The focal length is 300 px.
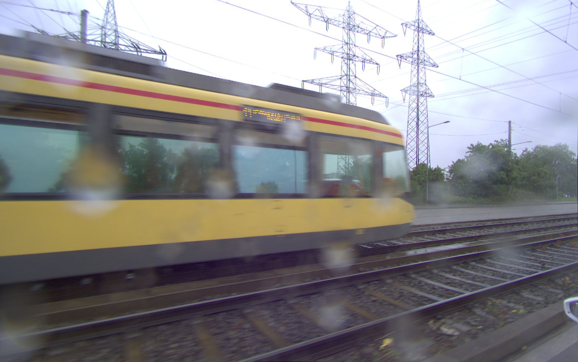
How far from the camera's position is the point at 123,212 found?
13.8 ft

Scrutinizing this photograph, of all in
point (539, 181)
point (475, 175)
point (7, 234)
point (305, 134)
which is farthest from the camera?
point (539, 181)

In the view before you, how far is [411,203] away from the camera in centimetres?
750

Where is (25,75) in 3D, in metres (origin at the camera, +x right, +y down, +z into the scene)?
(-3.33, -1.29, 3.70)

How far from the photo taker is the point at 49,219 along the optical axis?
3762 millimetres

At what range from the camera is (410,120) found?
8.05 m

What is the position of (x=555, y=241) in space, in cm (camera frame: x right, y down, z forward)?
(822, 174, 920)

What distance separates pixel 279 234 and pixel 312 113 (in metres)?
2.38

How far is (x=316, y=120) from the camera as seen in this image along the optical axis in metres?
5.99

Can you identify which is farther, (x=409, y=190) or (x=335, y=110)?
(x=409, y=190)

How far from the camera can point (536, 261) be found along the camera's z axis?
6.80m

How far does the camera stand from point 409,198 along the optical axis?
744 centimetres

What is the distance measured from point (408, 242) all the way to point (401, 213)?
1.34m

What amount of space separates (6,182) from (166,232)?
1936 mm

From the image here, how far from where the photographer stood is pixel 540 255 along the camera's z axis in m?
7.38

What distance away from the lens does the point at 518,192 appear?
148ft

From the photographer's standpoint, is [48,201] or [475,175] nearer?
[48,201]

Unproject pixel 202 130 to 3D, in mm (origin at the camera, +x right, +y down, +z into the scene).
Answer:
(-2097, -1206, 7032)

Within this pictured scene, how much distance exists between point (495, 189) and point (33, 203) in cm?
5013

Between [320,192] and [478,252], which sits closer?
[320,192]

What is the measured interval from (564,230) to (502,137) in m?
42.1

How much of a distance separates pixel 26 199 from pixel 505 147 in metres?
47.2

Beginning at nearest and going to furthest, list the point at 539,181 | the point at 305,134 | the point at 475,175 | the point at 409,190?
the point at 305,134, the point at 409,190, the point at 475,175, the point at 539,181
